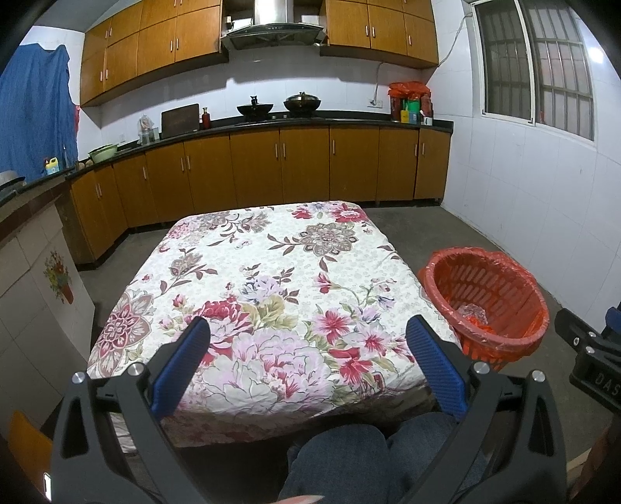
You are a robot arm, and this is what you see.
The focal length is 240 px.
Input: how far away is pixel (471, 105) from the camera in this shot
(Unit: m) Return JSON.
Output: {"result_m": 1.341}
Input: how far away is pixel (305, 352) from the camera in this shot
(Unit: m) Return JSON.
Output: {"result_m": 0.270}
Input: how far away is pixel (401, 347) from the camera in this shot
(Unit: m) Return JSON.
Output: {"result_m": 0.263}
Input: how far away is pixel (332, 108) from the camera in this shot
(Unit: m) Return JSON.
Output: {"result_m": 2.021}
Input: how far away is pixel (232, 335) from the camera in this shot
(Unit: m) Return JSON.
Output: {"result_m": 0.293}
